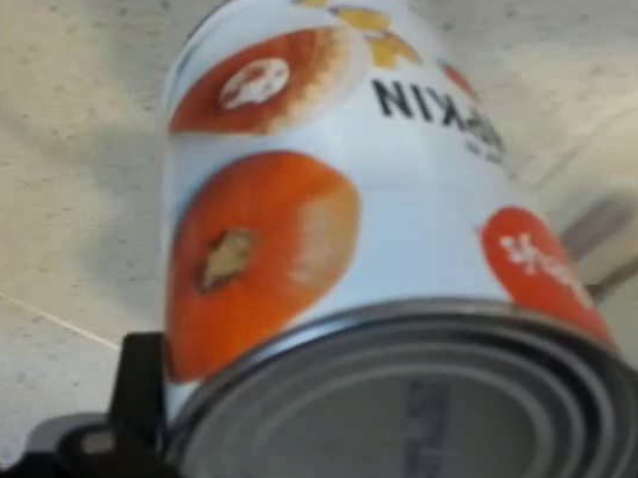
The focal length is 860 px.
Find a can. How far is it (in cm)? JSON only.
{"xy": [404, 402], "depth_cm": 12.6}
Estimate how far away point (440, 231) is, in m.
0.123
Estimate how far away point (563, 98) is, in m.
0.306
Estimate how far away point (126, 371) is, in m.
0.143
